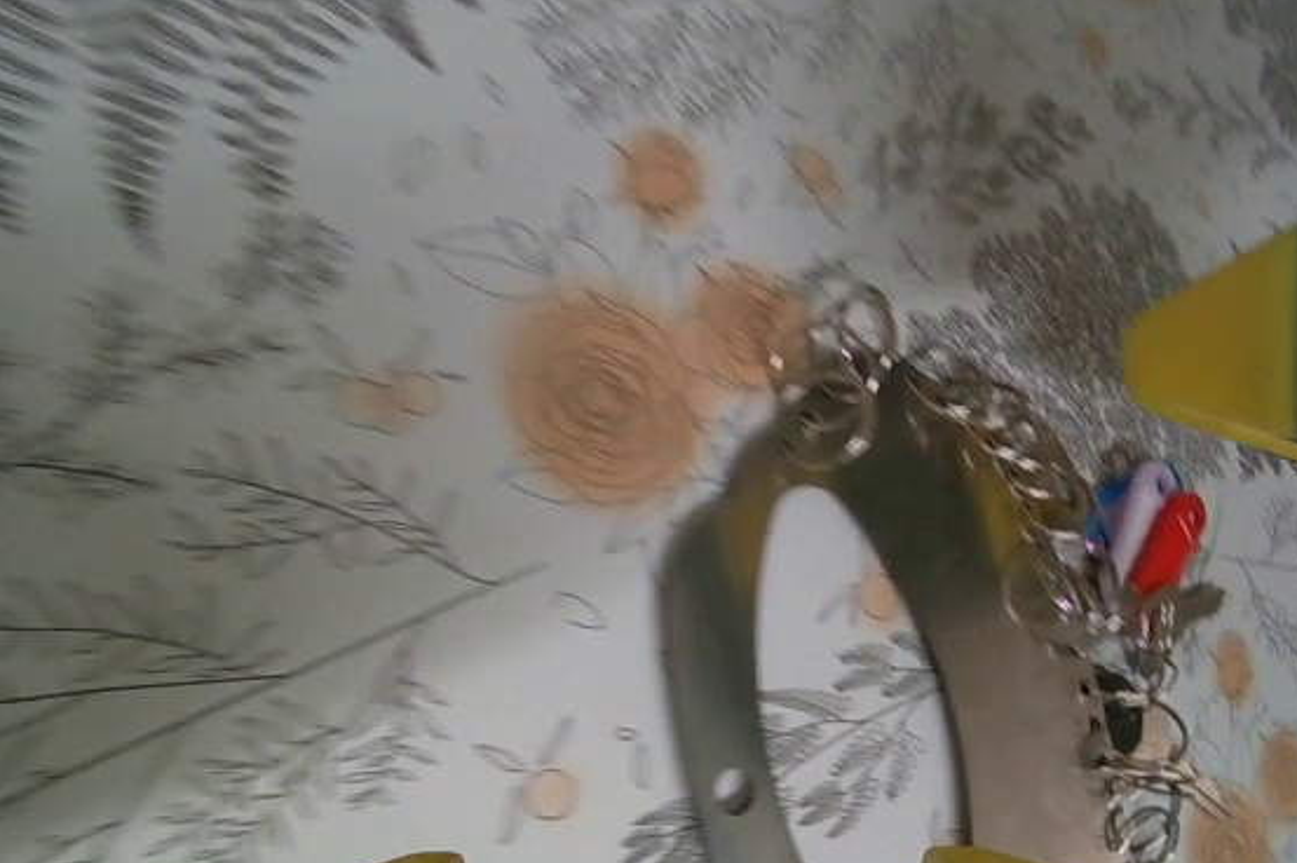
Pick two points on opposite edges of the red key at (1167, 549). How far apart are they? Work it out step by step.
Actual span ≈ 3.3 cm
Edges: (1146, 594), (1195, 495)
Span in pixels = √((1195 - 1146)² + (594 - 495)²) = 110 px
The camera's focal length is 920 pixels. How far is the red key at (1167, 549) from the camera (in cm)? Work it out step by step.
Distance = focal length · actual span / span in pixels = 920 · 3.3 / 110 = 27.6 cm
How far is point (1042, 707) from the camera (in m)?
0.231
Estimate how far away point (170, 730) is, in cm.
13.8
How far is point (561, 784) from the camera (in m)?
0.167
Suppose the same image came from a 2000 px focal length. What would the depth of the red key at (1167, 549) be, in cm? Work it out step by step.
Distance = focal length · actual span / span in pixels = 2000 · 3.3 / 110 = 60.0 cm
